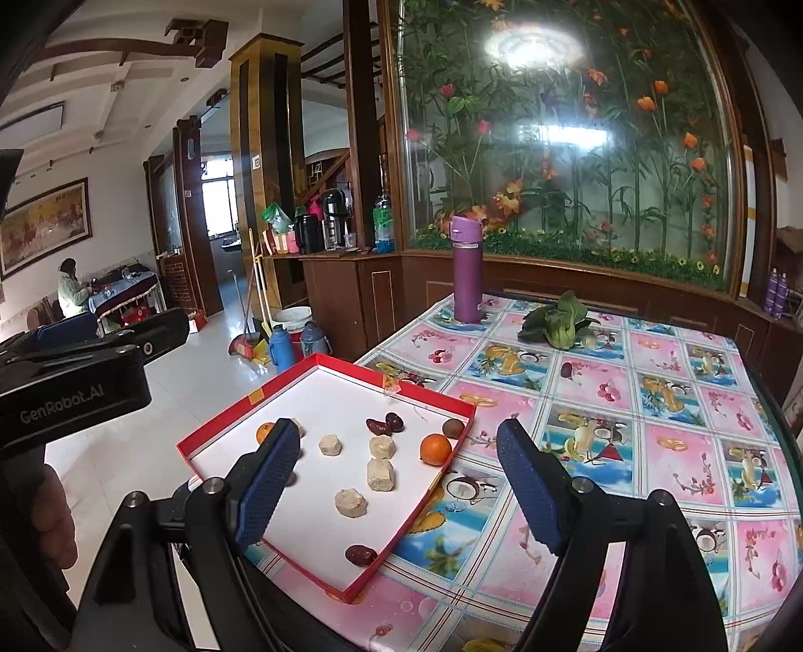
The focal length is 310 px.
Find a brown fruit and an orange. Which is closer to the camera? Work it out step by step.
Brown fruit: pixel (452, 426), depth ≈ 34.1 cm
Orange: pixel (436, 449), depth ≈ 29.5 cm
Compare the depths: 29.5 < 34.1
Closer: orange
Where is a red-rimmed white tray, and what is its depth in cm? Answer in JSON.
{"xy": [330, 394], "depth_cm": 42.0}
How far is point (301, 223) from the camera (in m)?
1.650
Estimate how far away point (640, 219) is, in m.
1.005
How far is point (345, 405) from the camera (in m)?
0.398
